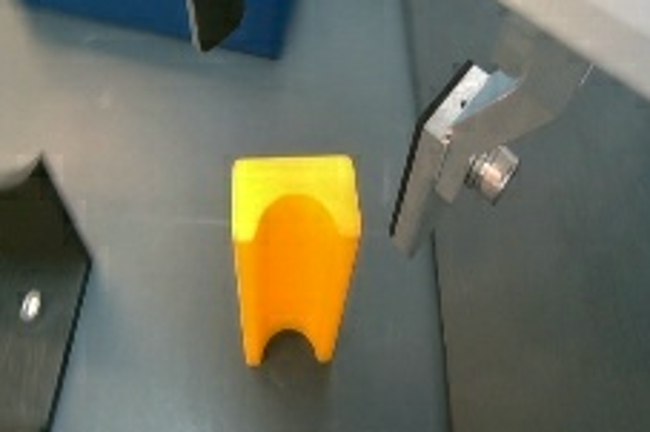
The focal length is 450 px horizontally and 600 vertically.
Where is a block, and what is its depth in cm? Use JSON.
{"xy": [296, 221], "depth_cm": 18.3}
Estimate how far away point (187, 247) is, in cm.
27.6
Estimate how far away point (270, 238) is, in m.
0.18
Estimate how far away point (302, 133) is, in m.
0.32
